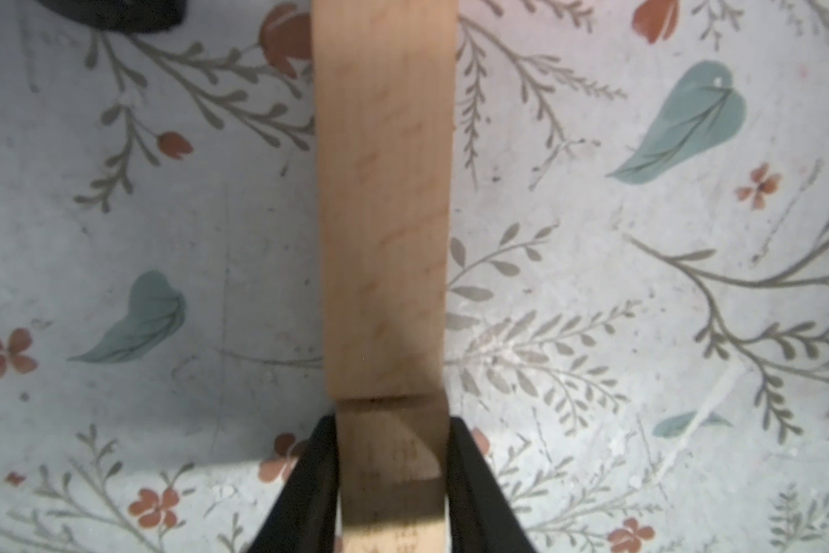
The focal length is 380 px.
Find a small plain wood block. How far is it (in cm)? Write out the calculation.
Location: (385, 11)
Edge pixels: (318, 181), (449, 181)
Size in the image = 449 − 318 = 131 px
Actual size ≈ 2.4 cm
Distance from the camera = focal length × actual size ÷ size in the image = 380 × 2.4 ÷ 131 = 7.0 cm
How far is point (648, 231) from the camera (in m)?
0.093
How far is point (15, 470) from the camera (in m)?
0.089
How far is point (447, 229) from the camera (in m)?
0.072
